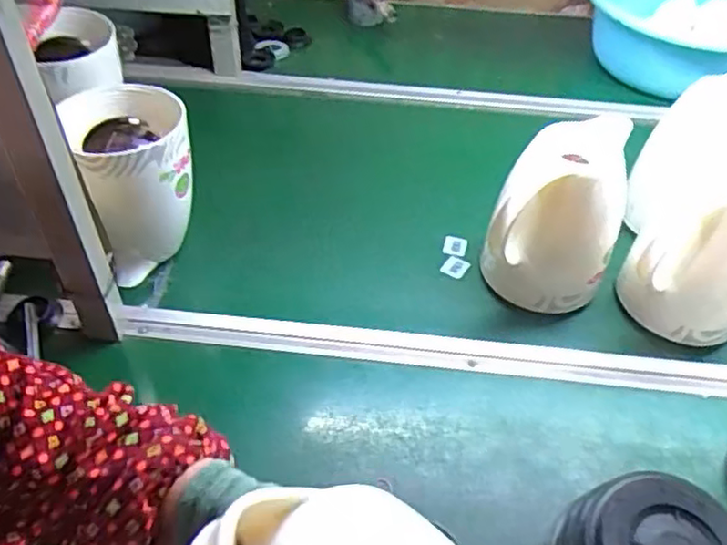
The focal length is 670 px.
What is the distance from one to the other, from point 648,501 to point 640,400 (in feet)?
0.67

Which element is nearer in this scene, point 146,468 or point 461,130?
point 146,468

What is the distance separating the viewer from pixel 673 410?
2.447 feet

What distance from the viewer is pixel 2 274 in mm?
735

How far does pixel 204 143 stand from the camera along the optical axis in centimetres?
105.9

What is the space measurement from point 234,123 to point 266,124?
51 millimetres

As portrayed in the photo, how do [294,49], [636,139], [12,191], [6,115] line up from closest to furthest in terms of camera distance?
[6,115]
[12,191]
[636,139]
[294,49]

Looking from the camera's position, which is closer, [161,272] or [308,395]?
[308,395]

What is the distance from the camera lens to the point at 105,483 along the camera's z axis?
0.38 m

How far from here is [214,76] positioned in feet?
3.42

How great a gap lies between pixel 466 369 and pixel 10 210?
0.51 metres

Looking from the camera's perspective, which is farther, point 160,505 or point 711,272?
point 711,272

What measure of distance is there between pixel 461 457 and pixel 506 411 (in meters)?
0.08

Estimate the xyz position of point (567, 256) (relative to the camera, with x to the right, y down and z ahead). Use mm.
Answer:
(234, -18, 768)

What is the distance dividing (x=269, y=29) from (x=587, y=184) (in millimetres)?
620

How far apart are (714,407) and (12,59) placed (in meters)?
0.78

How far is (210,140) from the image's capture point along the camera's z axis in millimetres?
1066

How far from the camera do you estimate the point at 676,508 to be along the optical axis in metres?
0.56

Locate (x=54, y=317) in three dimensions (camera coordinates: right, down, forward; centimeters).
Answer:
(-35.2, 5.1, 76.2)

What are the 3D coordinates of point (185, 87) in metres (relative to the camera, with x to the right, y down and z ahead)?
(-0.273, -0.284, 1.024)

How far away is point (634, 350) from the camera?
82.6 cm

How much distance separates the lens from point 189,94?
1033mm

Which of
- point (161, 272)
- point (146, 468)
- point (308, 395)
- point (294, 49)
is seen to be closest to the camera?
point (146, 468)
